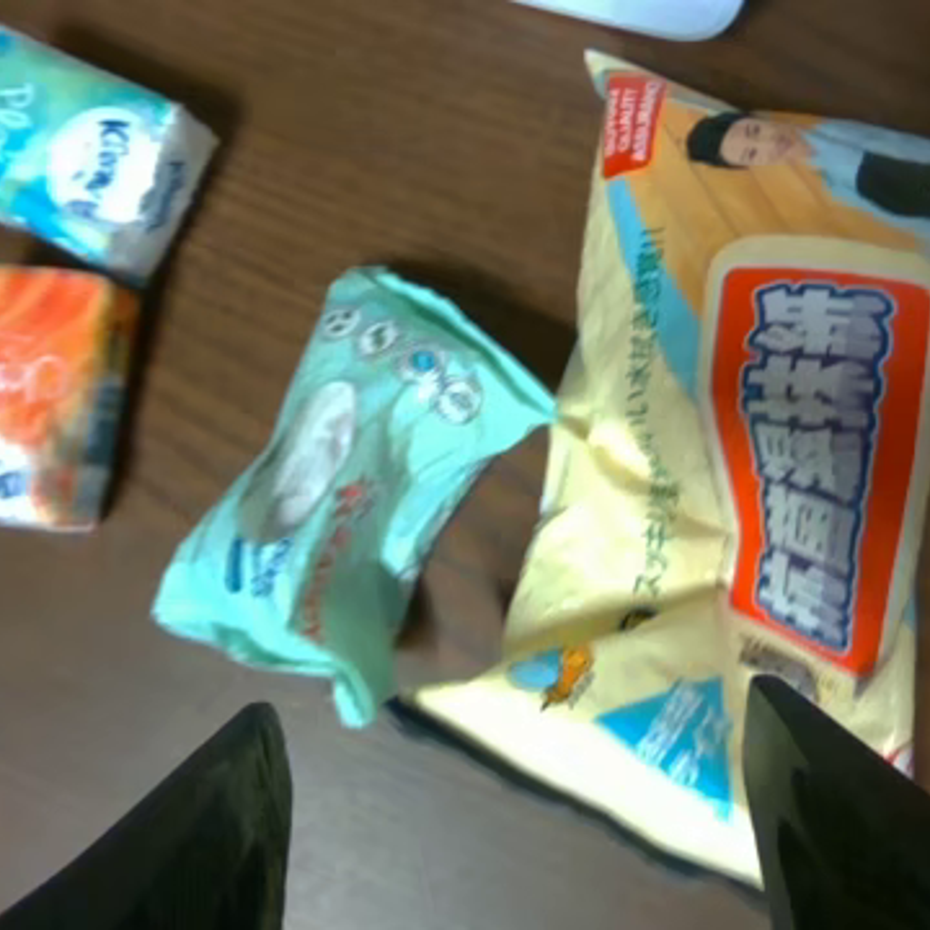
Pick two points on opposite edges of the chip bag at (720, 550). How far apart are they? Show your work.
Physical span ~ 16.9 cm
Opposite edges: (640, 834), (843, 121)
Span in pixels = sqrt((843 - 640)**2 + (834 - 121)**2) = 741 px
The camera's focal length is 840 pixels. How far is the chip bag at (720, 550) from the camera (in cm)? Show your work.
Depth = focal length * physical span / span in pixels = 840 * 16.9 / 741 = 19.2 cm
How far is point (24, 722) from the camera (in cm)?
25.4
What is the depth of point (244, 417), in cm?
25.6
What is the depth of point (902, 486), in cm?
16.0
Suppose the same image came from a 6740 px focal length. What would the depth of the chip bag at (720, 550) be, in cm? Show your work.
Depth = focal length * physical span / span in pixels = 6740 * 16.9 / 741 = 153.7 cm
